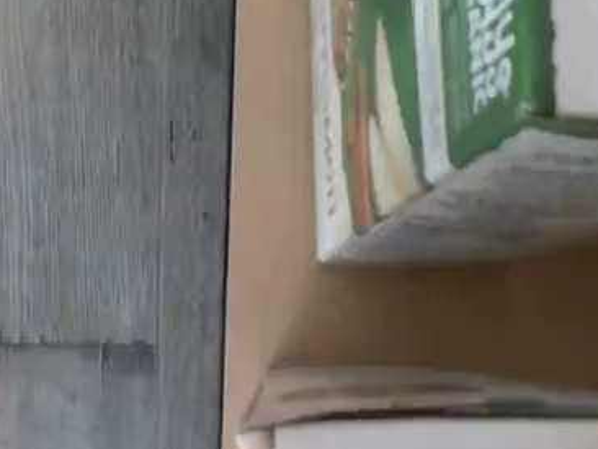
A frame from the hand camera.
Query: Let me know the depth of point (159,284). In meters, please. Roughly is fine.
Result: 0.41 m, roughly.
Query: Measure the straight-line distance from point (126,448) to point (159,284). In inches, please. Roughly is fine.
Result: It's about 3 in.
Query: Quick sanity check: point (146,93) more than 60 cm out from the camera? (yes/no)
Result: No
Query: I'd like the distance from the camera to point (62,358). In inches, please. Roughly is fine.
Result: The camera is 16 in from point (62,358).
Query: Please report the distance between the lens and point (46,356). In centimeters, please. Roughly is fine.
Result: It's roughly 40 cm from the lens.
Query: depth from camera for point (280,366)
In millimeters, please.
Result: About 327 mm from the camera.
